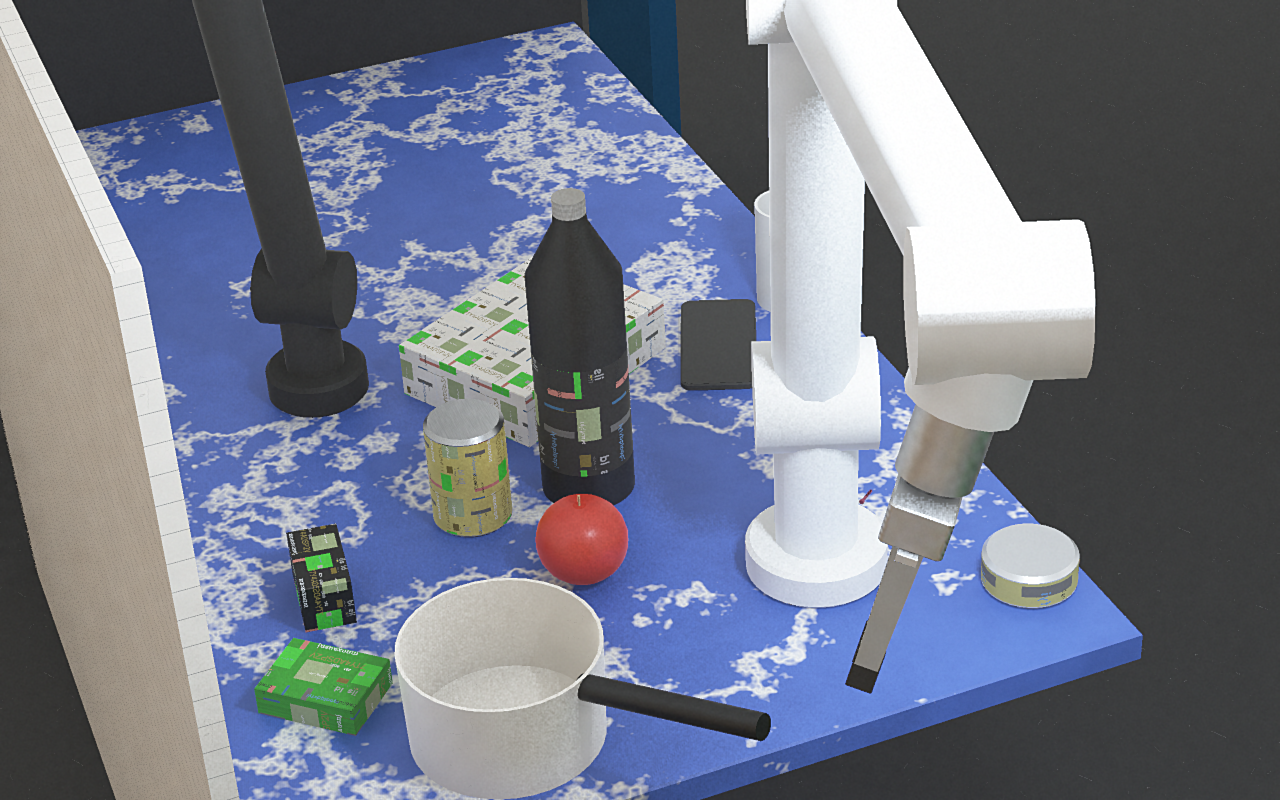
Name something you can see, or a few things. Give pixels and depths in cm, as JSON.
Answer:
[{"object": "box", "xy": [321, 577], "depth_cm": 220.6}, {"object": "phone", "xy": [717, 344], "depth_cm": 256.0}]

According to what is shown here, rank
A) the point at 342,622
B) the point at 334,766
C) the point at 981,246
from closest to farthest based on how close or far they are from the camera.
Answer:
the point at 981,246
the point at 334,766
the point at 342,622

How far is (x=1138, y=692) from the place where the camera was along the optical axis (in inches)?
119.69

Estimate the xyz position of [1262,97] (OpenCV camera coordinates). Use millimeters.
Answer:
(1058, -514, 4285)

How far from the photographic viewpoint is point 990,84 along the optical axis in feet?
14.345

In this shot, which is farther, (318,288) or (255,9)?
(318,288)

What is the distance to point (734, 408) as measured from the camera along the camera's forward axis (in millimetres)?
2478

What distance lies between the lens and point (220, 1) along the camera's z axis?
2177 mm

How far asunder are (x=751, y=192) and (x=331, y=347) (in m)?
1.707

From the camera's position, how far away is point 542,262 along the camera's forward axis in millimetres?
2228

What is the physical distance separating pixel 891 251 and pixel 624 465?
1657 millimetres

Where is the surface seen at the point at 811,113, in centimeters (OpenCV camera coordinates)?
(12.8, -21.4, 188.1)

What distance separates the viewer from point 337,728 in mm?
2105

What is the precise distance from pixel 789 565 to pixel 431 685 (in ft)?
1.088

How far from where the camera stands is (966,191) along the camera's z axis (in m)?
1.565

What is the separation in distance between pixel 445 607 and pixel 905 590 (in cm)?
61.5

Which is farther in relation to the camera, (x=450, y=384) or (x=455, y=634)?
(x=450, y=384)

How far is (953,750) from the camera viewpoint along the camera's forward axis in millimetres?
2970
